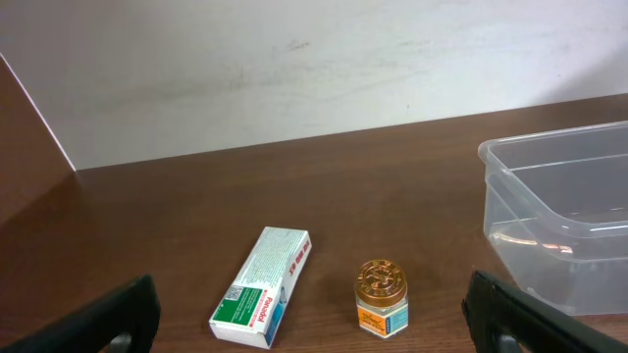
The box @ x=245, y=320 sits 7 in from the gripper's fingertips.
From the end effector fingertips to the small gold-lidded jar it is 6 in.
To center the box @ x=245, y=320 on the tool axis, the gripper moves 2 in left and 6 in down.
